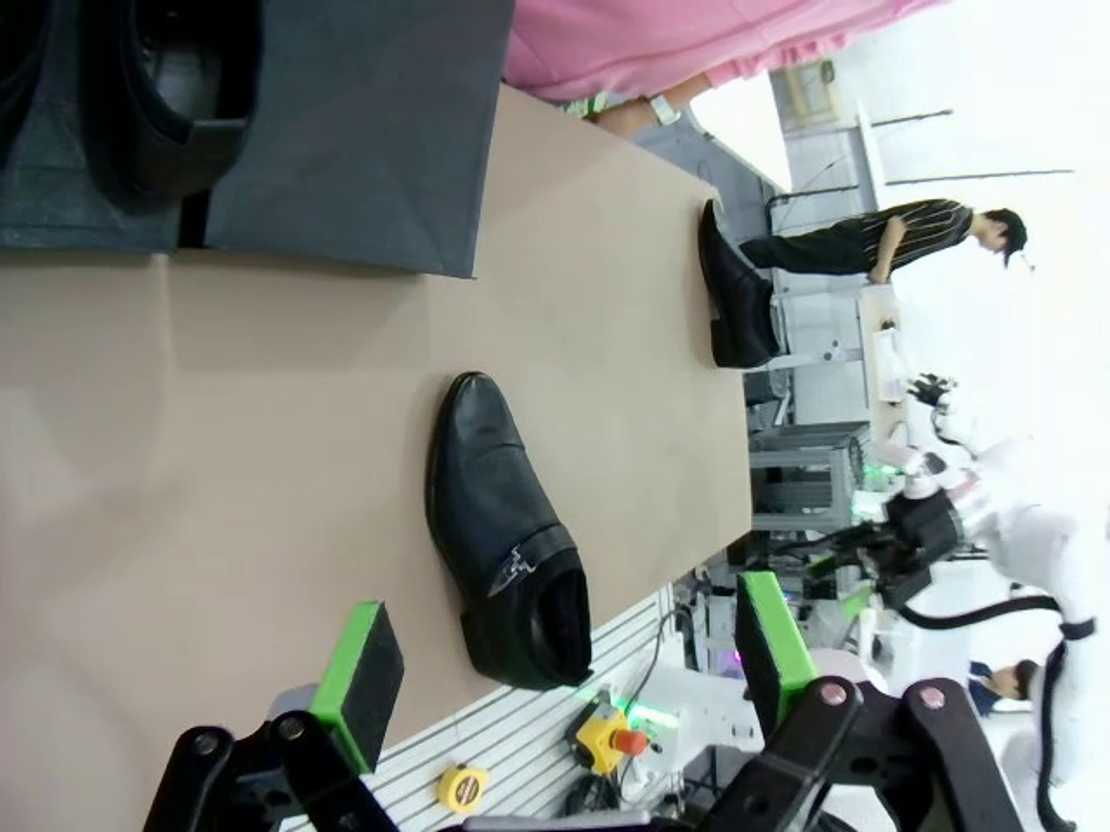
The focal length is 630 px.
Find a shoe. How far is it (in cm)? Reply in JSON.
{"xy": [510, 555], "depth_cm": 47.8}
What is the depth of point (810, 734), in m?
0.09
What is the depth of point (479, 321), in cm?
55.8
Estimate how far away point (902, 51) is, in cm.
305.0
